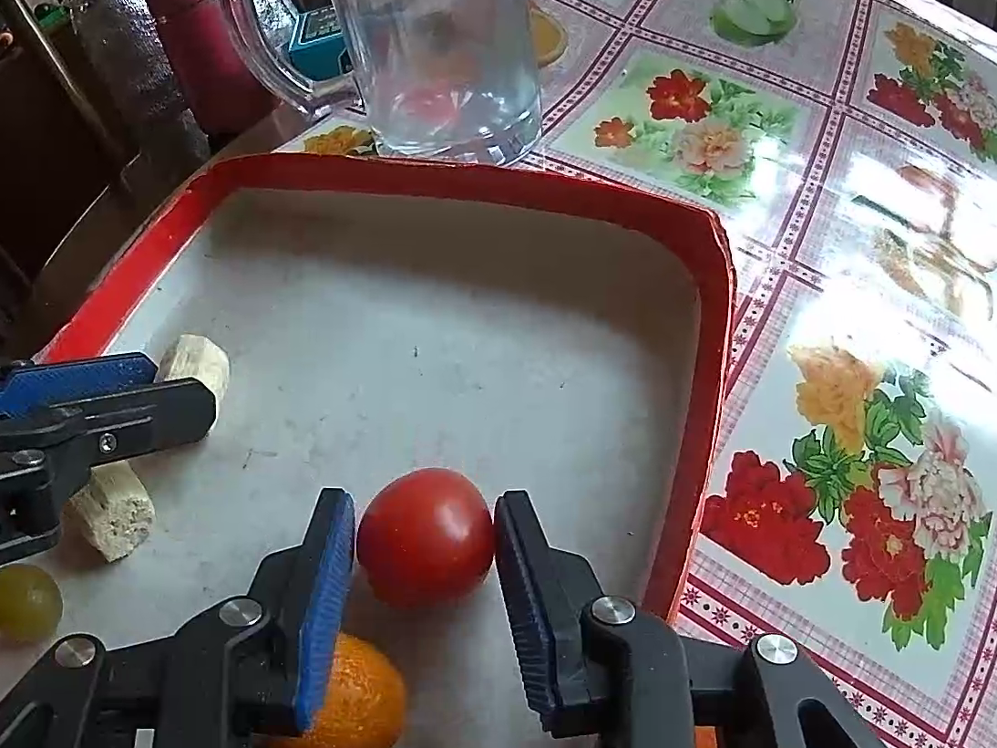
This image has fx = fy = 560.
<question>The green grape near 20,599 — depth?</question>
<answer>128 millimetres from the camera.</answer>
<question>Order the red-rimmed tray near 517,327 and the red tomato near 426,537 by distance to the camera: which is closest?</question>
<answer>The red tomato is closer.</answer>
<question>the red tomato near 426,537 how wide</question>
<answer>About 29 millimetres.</answer>
